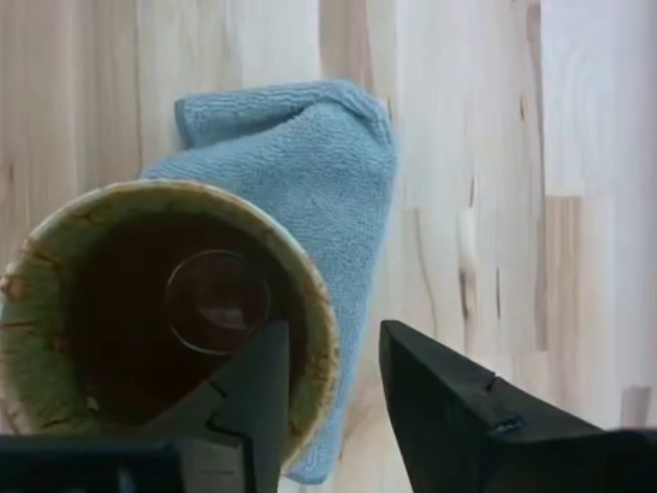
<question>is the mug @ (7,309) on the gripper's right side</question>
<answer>no</answer>
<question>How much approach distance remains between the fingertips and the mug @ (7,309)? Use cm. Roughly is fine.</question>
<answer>About 2 cm along the axis.</answer>
